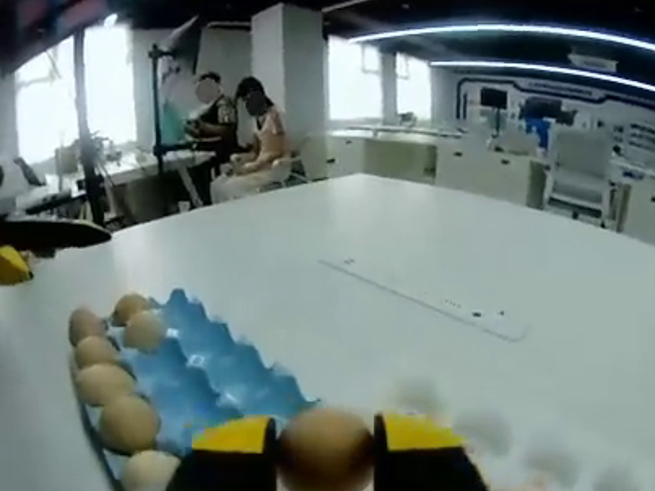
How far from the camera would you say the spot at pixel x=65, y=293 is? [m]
Maybe 0.395m.
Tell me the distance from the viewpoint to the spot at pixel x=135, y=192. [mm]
Approximately 2035mm.
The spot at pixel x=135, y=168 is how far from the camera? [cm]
It's about 184.4cm away.
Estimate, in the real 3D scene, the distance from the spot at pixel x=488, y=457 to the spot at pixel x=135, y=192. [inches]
Somewhere around 94.1in.
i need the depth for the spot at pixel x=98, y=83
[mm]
The spot at pixel x=98, y=83 sits about 3140mm away.
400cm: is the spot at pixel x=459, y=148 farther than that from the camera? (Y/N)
N
